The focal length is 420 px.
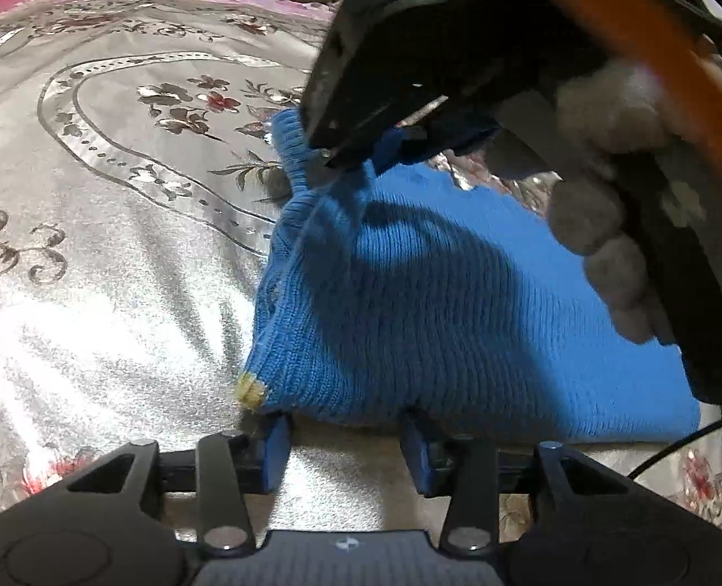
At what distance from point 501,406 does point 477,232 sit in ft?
0.400

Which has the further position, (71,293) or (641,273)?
(71,293)

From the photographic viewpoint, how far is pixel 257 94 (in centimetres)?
36.0

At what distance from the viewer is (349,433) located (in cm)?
15.8

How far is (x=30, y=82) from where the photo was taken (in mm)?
242

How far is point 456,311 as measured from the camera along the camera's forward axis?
190 millimetres

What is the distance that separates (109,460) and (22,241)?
0.135 metres

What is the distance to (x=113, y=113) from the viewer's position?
0.245 metres

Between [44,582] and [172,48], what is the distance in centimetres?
49.8

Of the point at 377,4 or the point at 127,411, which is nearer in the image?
the point at 377,4

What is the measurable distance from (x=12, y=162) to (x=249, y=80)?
0.261m

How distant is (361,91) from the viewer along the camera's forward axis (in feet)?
0.354

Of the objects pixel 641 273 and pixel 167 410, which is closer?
pixel 641 273

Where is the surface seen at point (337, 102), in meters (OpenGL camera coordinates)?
(-0.006, 0.056, -0.113)

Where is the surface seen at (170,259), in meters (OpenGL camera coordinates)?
(-0.088, 0.017, -0.180)

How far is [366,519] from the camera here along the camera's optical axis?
13.7 cm

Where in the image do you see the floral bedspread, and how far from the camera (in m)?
(93, 266), 0.156 m

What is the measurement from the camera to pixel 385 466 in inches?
6.06
